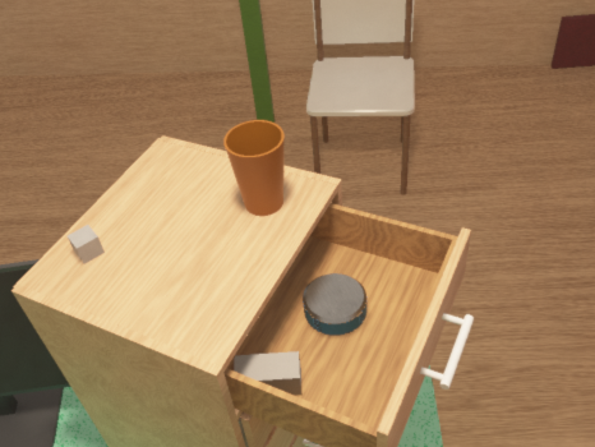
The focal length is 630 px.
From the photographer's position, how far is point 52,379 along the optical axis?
1090mm

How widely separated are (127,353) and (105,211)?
0.229 m

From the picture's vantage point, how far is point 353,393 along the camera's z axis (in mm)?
779

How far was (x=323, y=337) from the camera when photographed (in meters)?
0.841

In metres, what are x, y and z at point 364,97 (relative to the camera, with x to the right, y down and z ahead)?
(0.276, -0.519, 2.629)

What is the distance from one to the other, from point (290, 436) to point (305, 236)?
33.0 cm

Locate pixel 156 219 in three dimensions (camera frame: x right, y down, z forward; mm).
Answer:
(-196, -6, 876)

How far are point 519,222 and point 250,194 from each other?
2.102 m

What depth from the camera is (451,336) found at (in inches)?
91.24

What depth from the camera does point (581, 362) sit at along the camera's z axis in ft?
7.235

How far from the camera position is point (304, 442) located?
3.383 ft

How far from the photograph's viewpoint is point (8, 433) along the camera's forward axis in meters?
1.140

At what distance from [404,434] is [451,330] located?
51.10 inches

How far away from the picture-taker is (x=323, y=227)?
0.947 metres

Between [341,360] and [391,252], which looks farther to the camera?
[391,252]
